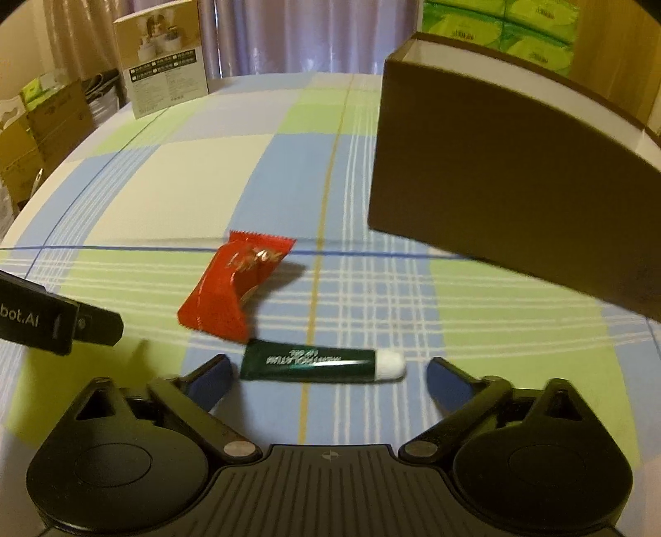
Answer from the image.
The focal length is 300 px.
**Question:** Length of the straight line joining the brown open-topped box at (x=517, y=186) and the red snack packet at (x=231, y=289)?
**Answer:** 17.0 centimeters

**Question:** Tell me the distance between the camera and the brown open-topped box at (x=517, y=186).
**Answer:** 14.8 centimeters

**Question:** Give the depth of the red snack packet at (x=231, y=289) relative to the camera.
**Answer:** 15.6 centimeters

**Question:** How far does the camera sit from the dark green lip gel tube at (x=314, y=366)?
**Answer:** 14.8 centimeters

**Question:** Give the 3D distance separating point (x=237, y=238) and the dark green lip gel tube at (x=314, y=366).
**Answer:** 9.7 centimeters

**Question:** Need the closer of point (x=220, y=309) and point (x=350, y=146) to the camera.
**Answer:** point (x=220, y=309)

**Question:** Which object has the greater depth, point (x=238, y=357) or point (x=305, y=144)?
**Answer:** point (x=305, y=144)

